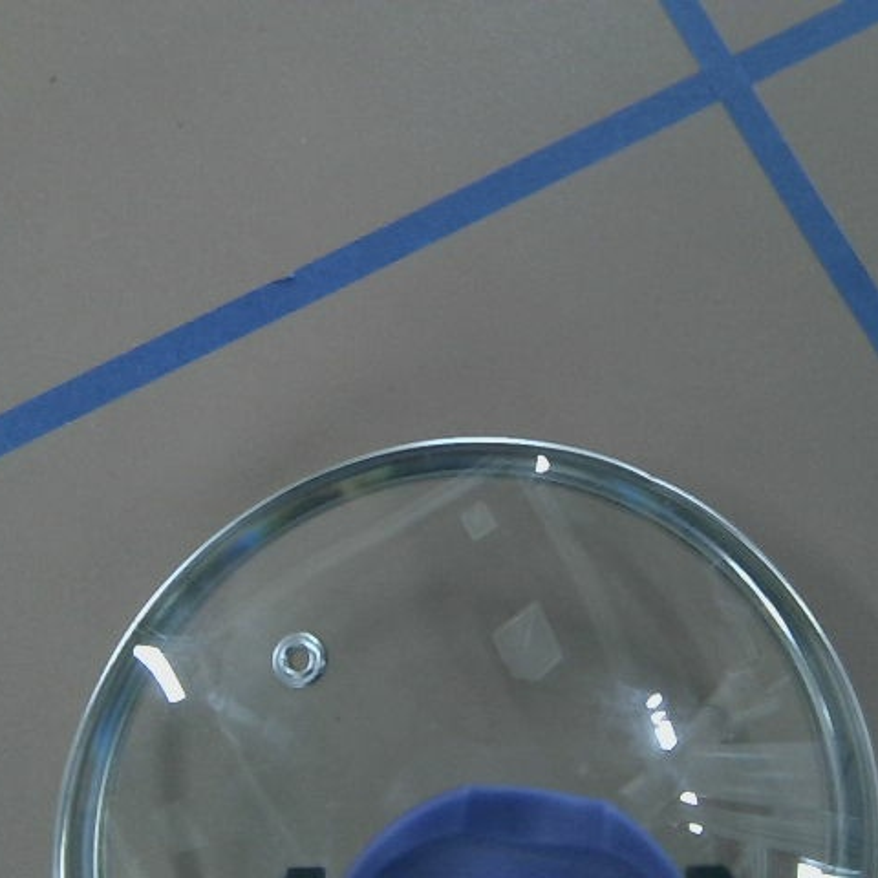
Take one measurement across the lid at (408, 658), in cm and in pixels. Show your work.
Real span ≈ 17.5 cm
Edges: (112, 658), (835, 658)
Span in pixels = 835 − 112 = 723 px
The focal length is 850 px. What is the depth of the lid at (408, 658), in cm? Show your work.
Depth = focal length × real span ÷ span in pixels = 850 × 17.5 ÷ 723 = 20.6 cm
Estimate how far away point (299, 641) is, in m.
0.210
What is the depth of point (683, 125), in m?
0.236
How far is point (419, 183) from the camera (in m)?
0.231
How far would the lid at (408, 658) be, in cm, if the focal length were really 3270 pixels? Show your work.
Depth = focal length × real span ÷ span in pixels = 3270 × 17.5 ÷ 723 = 79.1 cm
